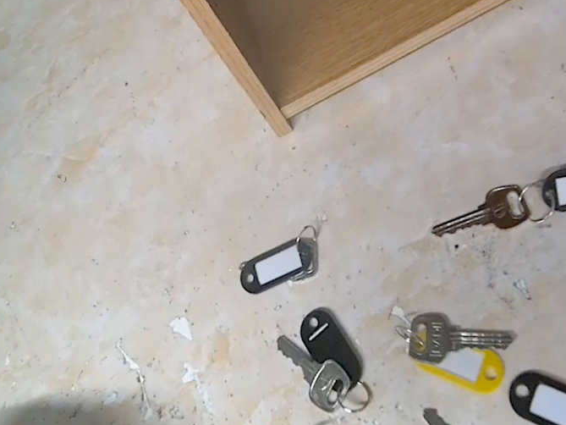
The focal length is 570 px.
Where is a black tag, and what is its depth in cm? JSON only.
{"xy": [326, 342], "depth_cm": 32.6}
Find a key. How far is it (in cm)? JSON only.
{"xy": [501, 212], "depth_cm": 31.7}
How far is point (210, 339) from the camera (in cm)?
35.8
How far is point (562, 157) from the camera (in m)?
0.317
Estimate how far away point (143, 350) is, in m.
0.373
